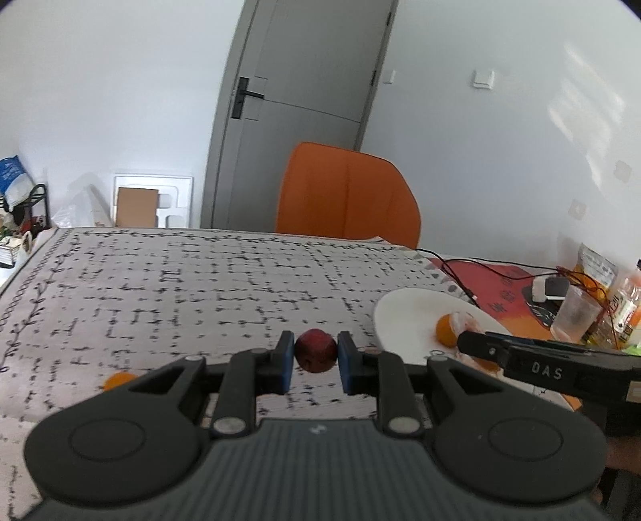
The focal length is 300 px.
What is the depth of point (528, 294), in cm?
59.5
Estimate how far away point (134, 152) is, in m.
1.310
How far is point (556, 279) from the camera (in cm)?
54.1
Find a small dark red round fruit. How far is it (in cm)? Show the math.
Pixel: (315, 348)
Edges: (316, 328), (316, 372)
Apparent span = 372 - 328 = 44 px
Physical span ≈ 2.1 cm
Depth = focal length * physical span / apparent span = 300 * 2.1 / 44 = 14.3 cm
